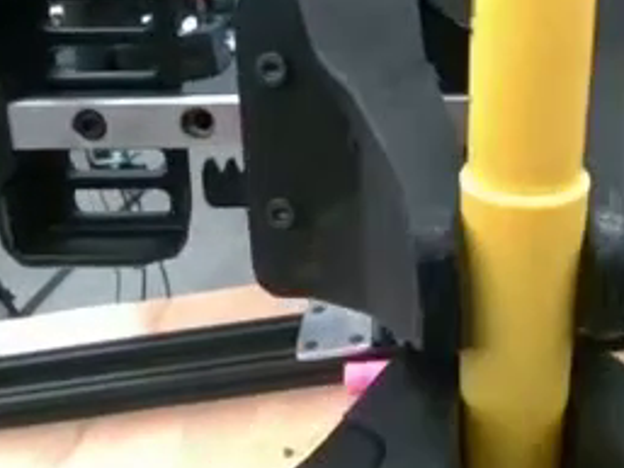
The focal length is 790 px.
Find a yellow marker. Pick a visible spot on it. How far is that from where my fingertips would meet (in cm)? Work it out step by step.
Where the fingertips would meet: at (484, 346), depth ≈ 11.0 cm
Yellow marker: at (515, 180), depth ≈ 7.4 cm
Ahead = object depth - fingertip depth = 7.4 - 11.0 = -3.6 cm
Right of the fingertips ≈ 0.0 cm
Down from the fingertips ≈ -2.2 cm
Total distance = √(ahead² + right² + down²) = √((-3.6)² + 0.0² + (-2.2)²) = 4.2 cm
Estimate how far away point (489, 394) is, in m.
0.08
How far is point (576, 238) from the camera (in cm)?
7.7
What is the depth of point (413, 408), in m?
0.08
